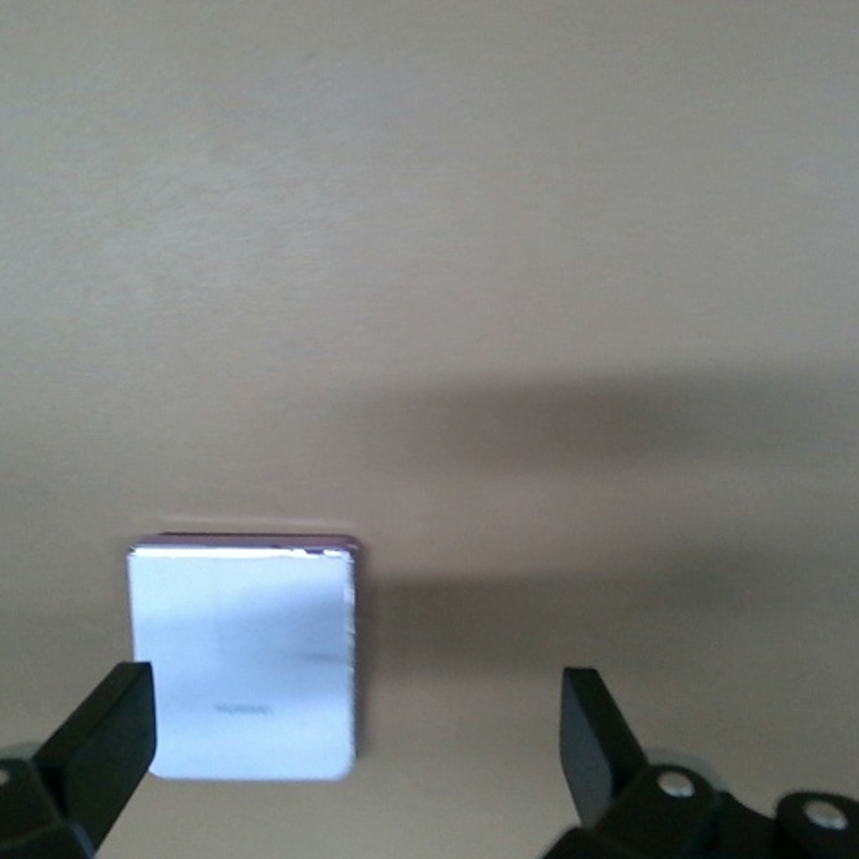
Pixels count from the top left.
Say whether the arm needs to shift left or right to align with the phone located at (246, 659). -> Left
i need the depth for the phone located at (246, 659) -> 239 mm
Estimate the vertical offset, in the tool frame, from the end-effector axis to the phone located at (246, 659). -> Down 28 mm
